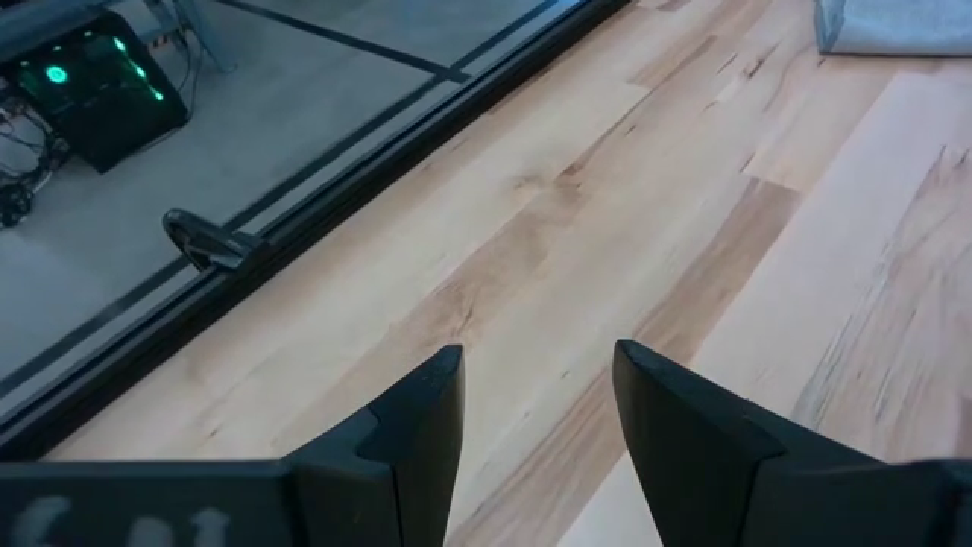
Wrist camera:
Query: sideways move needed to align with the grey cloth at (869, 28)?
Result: Roughly 0.259m right for the grey cloth.
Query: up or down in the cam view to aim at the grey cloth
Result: Up in the wrist-cam view.
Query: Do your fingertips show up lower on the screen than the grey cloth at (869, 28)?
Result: Yes.
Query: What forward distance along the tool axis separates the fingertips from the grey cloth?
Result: 0.292m forward.
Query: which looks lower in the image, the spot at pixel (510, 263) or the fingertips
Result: The fingertips are lower in the image.
